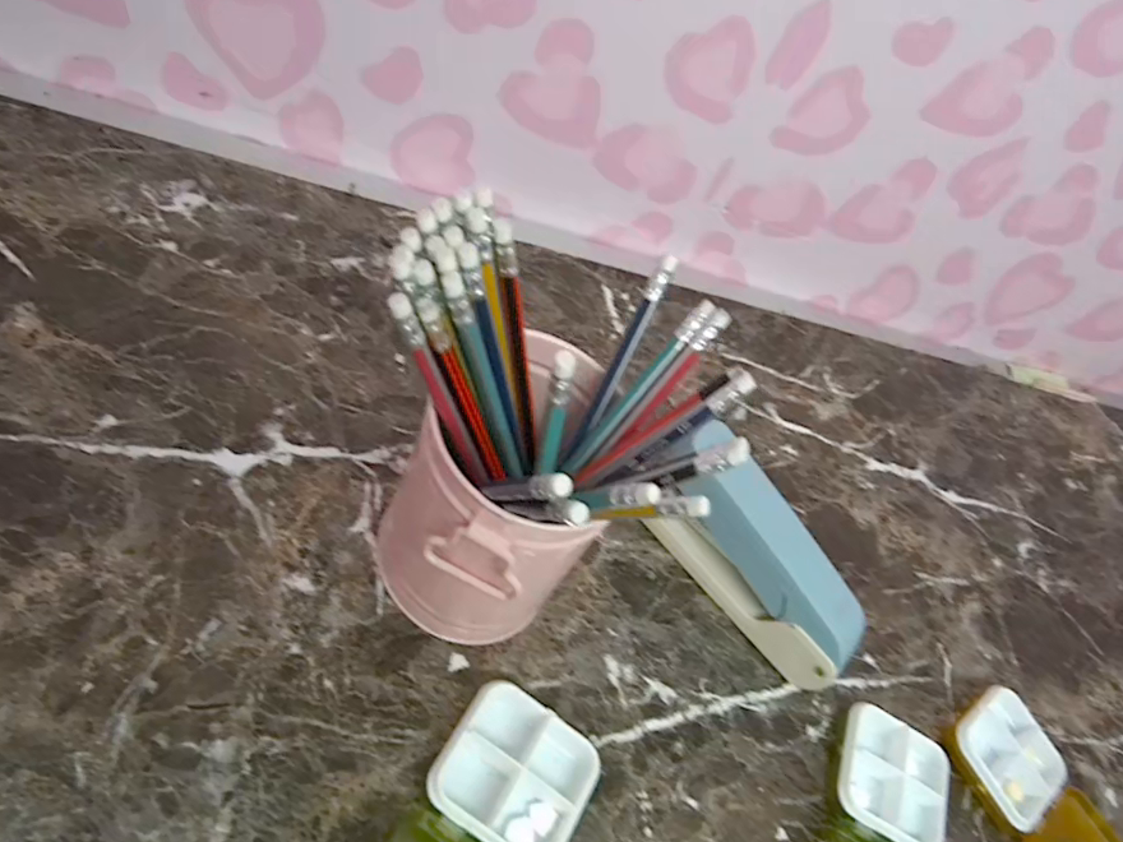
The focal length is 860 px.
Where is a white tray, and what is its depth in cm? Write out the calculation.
Pixel: (517, 768)
Edge pixels: (453, 732), (577, 820)
Size in pixels = √((577 − 453)² + (820 − 732)²) = 152 px
Physical size ≈ 6.8 cm
Depth = focal length × physical size / size in pixels = 860 × 6.8 / 152 = 38.5 cm
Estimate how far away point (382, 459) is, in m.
0.455
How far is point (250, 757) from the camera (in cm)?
36.3
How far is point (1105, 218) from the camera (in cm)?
66.3
